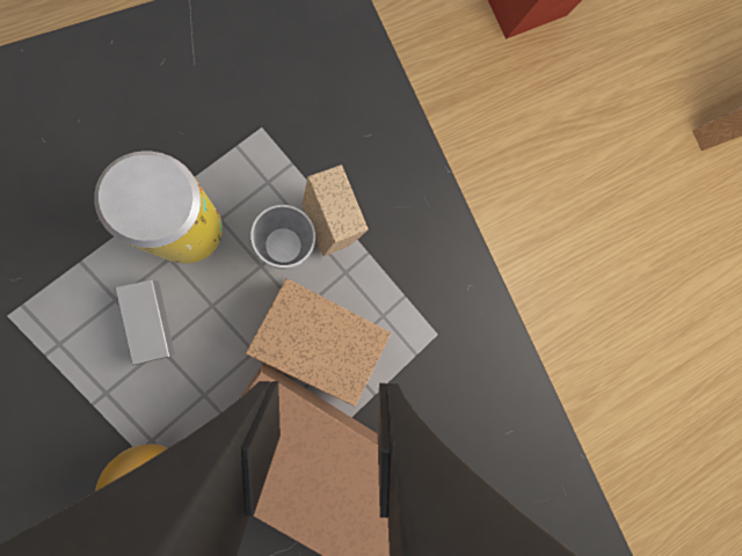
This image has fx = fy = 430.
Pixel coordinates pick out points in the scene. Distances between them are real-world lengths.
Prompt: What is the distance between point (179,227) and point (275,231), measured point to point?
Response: ~13.5 cm

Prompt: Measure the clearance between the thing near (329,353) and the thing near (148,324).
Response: ~6.6 cm

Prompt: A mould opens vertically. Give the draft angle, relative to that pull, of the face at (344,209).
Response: ~90°

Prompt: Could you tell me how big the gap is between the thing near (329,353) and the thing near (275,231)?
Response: ~0.8 cm

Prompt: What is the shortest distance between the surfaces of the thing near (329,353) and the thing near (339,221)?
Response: ~3.9 cm

